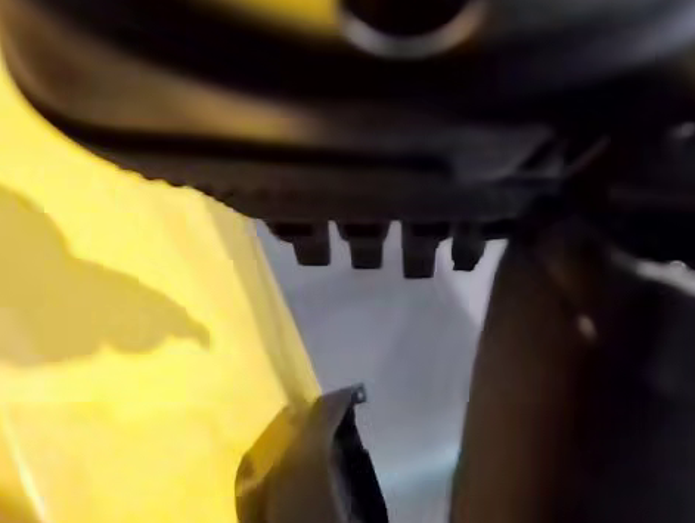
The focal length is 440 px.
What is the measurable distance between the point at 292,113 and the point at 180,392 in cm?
11.5

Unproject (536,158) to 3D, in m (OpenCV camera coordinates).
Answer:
(0.023, -0.012, 0.054)

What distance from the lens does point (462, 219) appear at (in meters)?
0.065

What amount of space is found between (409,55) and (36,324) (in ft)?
0.416

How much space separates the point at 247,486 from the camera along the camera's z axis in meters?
0.124

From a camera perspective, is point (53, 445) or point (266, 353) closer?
point (53, 445)

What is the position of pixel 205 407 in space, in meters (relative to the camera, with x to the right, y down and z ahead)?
(-0.045, 0.047, 0.144)

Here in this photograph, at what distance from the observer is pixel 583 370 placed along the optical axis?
46 mm

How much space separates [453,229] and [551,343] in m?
0.048

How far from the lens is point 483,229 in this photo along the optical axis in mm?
83

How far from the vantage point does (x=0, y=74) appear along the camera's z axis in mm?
137

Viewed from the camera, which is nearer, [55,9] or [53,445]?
[55,9]

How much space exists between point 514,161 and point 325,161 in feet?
0.077

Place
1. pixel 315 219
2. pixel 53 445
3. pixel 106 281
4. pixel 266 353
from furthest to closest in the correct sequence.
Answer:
pixel 266 353
pixel 106 281
pixel 53 445
pixel 315 219

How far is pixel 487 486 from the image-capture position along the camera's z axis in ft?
0.188

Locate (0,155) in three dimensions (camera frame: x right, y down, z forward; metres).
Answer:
(-0.092, -0.027, 0.132)

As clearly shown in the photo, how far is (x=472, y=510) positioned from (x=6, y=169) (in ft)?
0.474

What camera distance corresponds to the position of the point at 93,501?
11.5 cm

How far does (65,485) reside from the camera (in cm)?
11.5

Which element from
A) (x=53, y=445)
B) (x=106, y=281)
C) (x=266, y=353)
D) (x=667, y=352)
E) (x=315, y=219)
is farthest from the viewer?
(x=266, y=353)

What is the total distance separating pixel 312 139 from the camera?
0.183 ft

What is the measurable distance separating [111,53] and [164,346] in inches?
4.50
